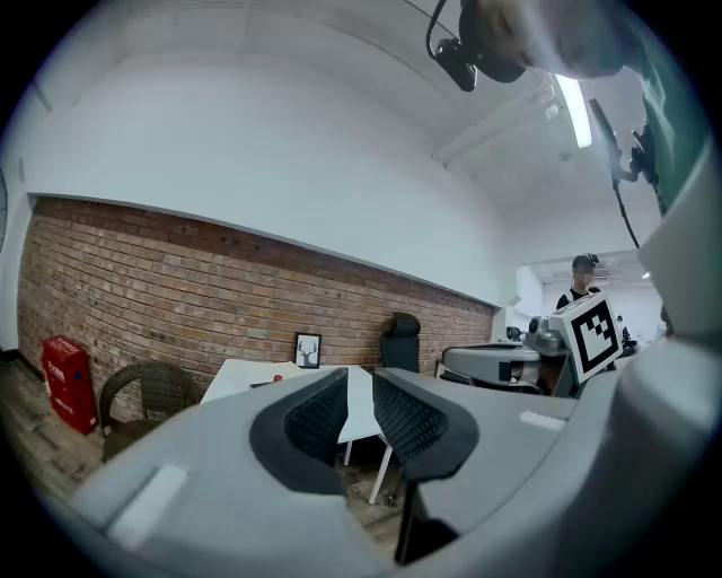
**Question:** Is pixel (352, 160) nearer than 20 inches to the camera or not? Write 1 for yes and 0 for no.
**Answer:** 0

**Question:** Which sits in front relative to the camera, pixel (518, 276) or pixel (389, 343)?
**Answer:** pixel (389, 343)

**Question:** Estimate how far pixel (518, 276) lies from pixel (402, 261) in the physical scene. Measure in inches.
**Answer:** 95.3 inches

